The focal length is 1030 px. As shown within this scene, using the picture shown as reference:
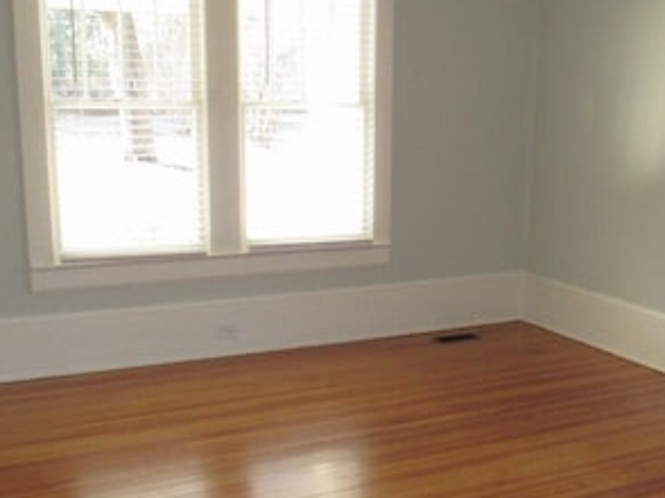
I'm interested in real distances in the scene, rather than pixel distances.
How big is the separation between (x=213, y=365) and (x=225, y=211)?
31.9 inches

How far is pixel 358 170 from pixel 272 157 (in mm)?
526

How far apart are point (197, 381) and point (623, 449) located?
2130 millimetres

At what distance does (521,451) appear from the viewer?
13.7 ft

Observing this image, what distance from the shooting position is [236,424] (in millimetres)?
4531

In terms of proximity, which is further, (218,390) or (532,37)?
(532,37)

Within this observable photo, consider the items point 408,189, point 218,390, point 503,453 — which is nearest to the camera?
point 503,453

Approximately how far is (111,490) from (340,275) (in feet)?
7.85

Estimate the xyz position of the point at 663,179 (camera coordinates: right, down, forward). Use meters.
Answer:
(1.74, -0.36, 5.32)

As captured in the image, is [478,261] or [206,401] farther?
[478,261]

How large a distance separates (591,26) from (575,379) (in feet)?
6.63

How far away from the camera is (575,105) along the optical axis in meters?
5.96

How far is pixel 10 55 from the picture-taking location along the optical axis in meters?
5.03

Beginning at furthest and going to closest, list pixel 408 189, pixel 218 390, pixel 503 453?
1. pixel 408 189
2. pixel 218 390
3. pixel 503 453

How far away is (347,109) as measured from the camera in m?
5.78

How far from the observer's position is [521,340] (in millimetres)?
6012

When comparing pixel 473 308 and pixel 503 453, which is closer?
pixel 503 453

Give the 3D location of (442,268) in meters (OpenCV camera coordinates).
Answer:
(0.67, 0.12, 6.22)

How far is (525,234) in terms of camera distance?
644 centimetres

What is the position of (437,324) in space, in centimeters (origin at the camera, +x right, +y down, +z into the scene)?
(64, 46, 623)

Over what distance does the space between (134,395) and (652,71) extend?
10.2 feet

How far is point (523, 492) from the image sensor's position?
3746 mm

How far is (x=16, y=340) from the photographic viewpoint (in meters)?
5.18
